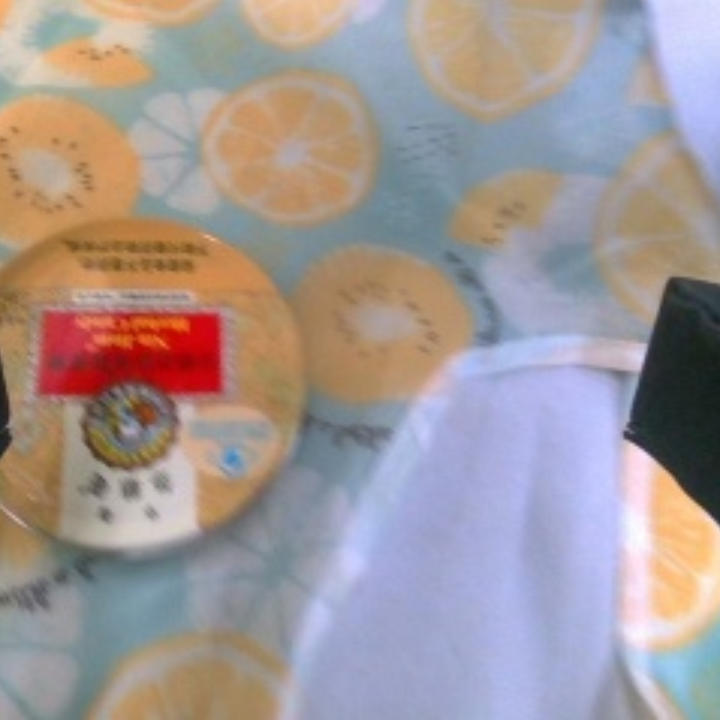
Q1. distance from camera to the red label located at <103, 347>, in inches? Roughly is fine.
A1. Somewhere near 5 in.

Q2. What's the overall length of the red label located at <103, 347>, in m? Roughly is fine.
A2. close to 0.04 m

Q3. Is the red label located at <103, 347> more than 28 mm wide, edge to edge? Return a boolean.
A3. false

